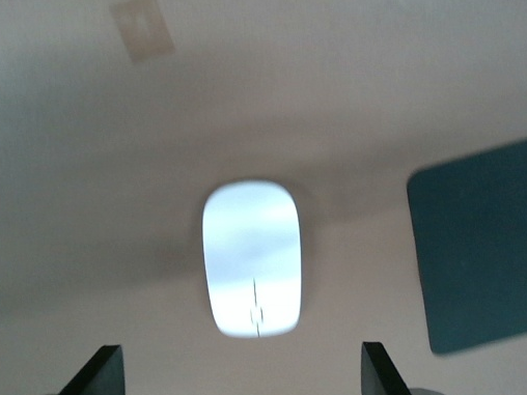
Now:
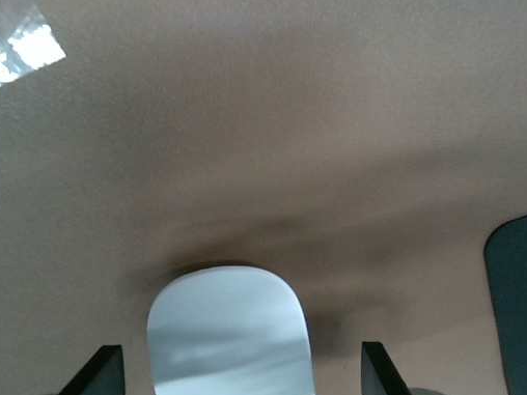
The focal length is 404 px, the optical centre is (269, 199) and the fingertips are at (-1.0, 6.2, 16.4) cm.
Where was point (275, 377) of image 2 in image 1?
[278, 254]
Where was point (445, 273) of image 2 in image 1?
[384, 198]
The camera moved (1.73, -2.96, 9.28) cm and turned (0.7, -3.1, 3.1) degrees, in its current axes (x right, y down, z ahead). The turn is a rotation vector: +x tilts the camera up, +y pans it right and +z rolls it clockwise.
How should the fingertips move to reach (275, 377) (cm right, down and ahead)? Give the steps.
In image 1: (278, 254)
Lens distortion: small
Corrected for the turn = (278, 254) rotated by (-0.7, 3.1, -3.1) degrees = (303, 258)
Shift in y = 258 - 377 = -119 px
Pixels from centre = 258 - 199 = 59 px
Depth = (focal length * move down - pixels from centre * move ahead) / shift = (404 * (-2.96) - 59 * 9.28) / (-119) = (-1195.84 - 547.52) / (-119) = -1743.36 / (-119) = 14.7 cm
Right of the camera = (x - centre x) * depth / focal length = (275 - 269) * 14.7 / 404 = 0.2 cm
Down from the camera = (y - centre y) * depth / focal length = (377 - 199) * 14.7 / 404 = 6.5 cm
Offset = (right, down, depth) - fingertips = (0.2, 6.5, 14.7) - (-1.0, 6.2, 16.4) = (1.2, 0.3, -1.7) cm
Would the fingertips close on that exact spot? yes
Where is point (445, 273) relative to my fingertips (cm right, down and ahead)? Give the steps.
In image 1: (384, 198)
Lens distortion: small
Corrected for the turn = (384, 198) rotated by (-0.7, 3.1, -3.1) degrees = (408, 196)
Shift in y = 196 - 273 = -77 px
Pixels from centre = 196 - 199 = -3 px
Depth = (focal length * move down - pixels from centre * move ahead) / shift = (404 * (-2.96) - (-3) * 9.28) / (-77) = (-1195.84 - (-27.84)) / (-77) = -1168 / (-77) = 15.2 cm
Right of the camera = (x - centre x) * depth / focal length = (445 - 269) * 15.2 / 404 = 6.6 cm
Down from the camera = (y - centre y) * depth / focal length = (273 - 199) * 15.2 / 404 = 2.8 cm
Offset = (right, down, depth) - fingertips = (6.6, 2.8, 15.2) - (-1.0, 6.2, 16.4) = (7.6, -3.4, -1.2) cm
Would the fingertips close on that exact spot? no
